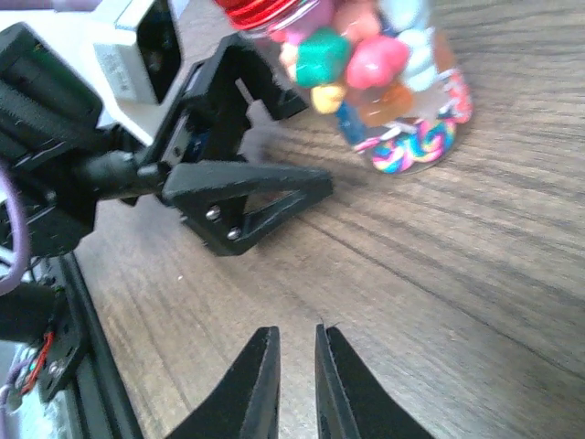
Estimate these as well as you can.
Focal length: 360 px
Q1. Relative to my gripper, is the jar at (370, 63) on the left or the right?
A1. Right.

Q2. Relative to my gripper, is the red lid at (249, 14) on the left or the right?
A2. Left.

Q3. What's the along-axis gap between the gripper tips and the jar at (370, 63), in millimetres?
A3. 75 millimetres.

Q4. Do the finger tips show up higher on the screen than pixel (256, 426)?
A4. Yes.

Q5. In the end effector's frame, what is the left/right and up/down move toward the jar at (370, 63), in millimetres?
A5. Right: 28 millimetres and up: 68 millimetres.

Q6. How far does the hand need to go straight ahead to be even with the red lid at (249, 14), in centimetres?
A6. 7.2 centimetres.

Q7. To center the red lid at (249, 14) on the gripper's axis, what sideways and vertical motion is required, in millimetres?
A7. Left: 17 millimetres and up: 84 millimetres.

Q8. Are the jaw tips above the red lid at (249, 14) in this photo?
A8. No.

